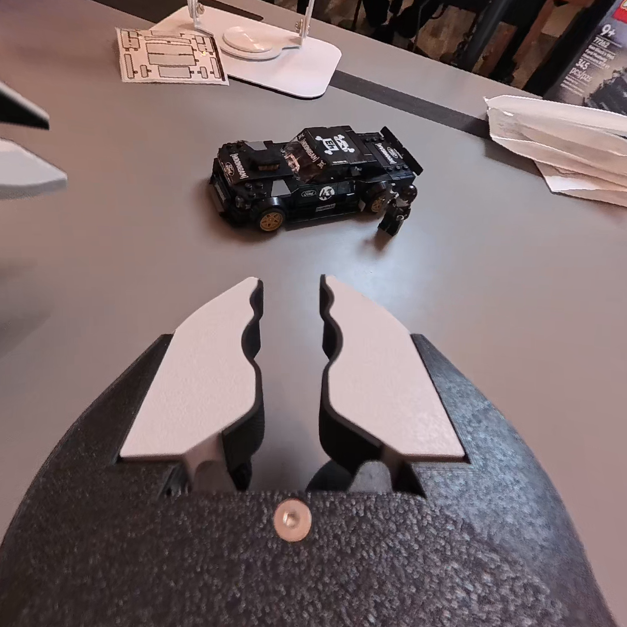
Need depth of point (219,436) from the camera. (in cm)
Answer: Close to 6.6 cm.
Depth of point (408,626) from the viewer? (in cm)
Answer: It's roughly 4.2 cm from the lens.
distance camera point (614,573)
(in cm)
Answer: 17.2 cm or so.
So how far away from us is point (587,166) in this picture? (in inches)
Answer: Maybe 13.6 in.
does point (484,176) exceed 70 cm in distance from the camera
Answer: no
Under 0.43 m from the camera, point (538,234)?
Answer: yes
